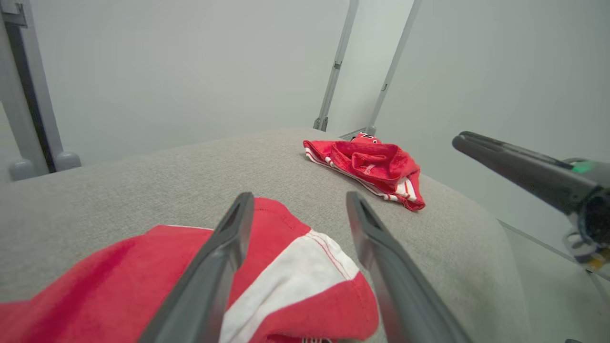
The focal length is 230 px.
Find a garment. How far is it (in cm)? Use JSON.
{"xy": [371, 161], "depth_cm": 34.6}
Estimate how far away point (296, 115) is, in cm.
106.2
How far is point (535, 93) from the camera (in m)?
0.805
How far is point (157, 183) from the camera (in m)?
0.252
